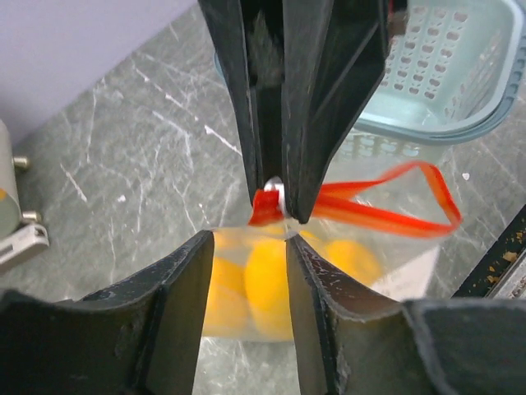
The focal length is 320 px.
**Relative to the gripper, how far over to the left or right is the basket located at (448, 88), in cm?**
right 24.1 centimeters

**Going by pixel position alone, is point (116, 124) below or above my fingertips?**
above

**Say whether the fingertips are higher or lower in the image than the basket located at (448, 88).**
lower

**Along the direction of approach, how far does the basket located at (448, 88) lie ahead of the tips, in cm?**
30.6 centimeters

